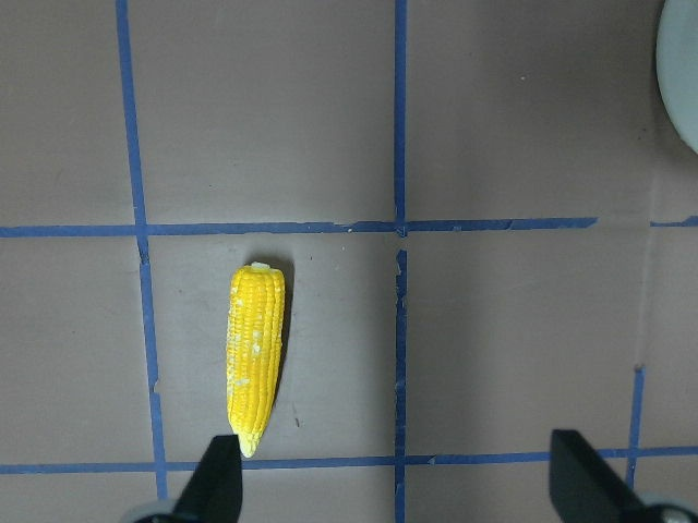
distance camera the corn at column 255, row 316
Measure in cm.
43.1 centimetres
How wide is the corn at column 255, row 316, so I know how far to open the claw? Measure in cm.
4.6 centimetres
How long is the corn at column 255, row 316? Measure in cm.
18.4 centimetres
